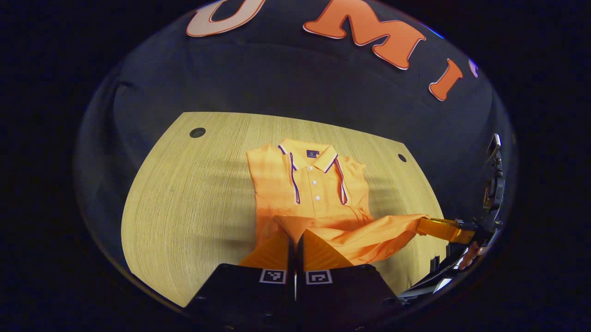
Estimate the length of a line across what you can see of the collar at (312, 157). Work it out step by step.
Real span ~ 15.4 cm
Edges: (283, 153), (334, 160)
Span in the image = sqrt((334 - 283)**2 + (160 - 153)**2) = 51 px
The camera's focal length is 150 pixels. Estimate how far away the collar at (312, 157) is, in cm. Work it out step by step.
Distance = focal length * real span / span in the image = 150 * 15.4 / 51 = 45.3 cm
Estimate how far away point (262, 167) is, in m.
0.369
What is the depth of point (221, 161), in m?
0.360
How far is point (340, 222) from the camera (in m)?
0.307
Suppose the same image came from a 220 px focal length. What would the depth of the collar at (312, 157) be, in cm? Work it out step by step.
Distance = focal length * real span / span in the image = 220 * 15.4 / 51 = 66.4 cm
